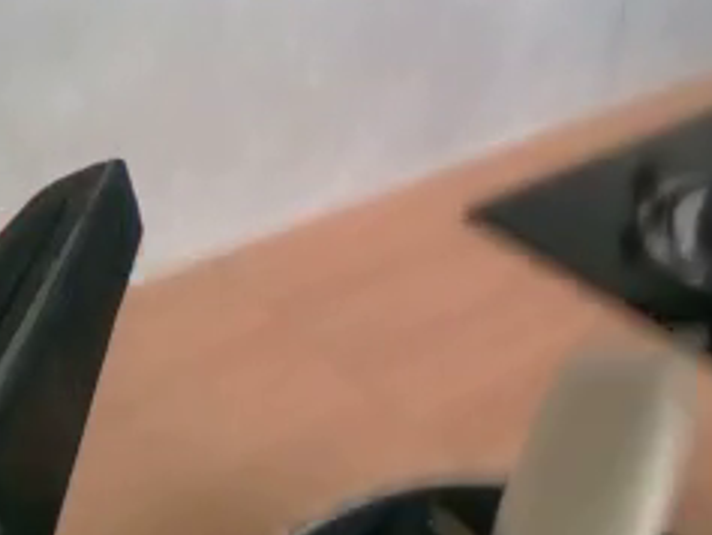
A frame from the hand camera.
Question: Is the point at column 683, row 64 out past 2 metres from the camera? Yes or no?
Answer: no

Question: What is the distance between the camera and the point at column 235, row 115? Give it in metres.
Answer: 0.710

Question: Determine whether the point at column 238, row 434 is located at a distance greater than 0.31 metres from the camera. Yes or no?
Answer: yes

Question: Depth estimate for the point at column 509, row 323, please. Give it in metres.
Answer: 0.688

